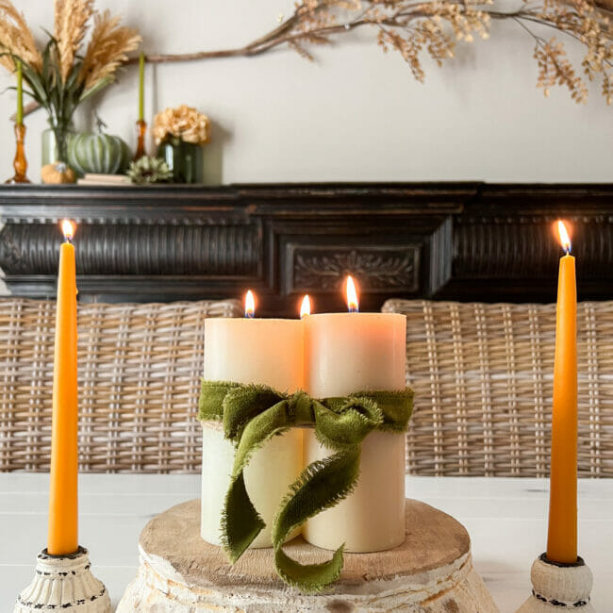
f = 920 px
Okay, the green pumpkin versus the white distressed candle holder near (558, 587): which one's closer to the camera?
the white distressed candle holder
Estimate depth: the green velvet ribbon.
approximately 0.63 m
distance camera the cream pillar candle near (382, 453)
approximately 0.69 m
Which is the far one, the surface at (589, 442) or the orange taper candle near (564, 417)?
the surface at (589, 442)
